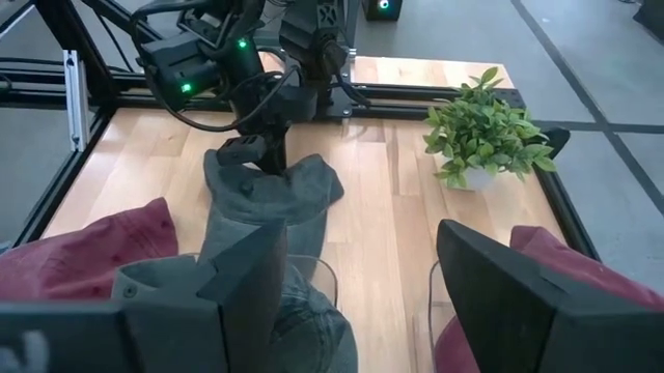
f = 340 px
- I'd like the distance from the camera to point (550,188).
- Estimated at 508 millimeters.
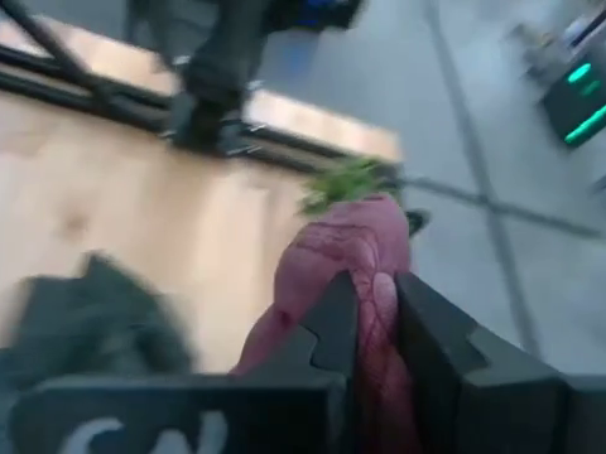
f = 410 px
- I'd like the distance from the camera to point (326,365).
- Estimated at 61 millimeters.
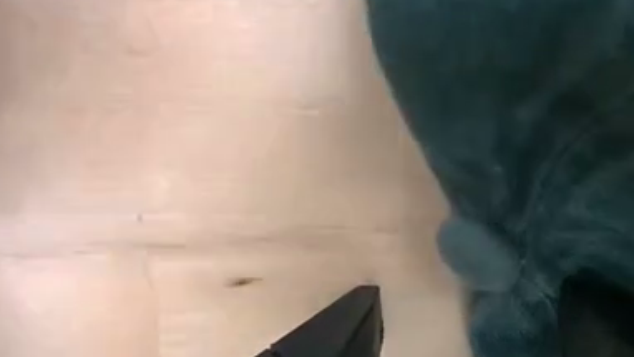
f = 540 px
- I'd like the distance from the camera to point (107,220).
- Estimated at 112 millimeters.
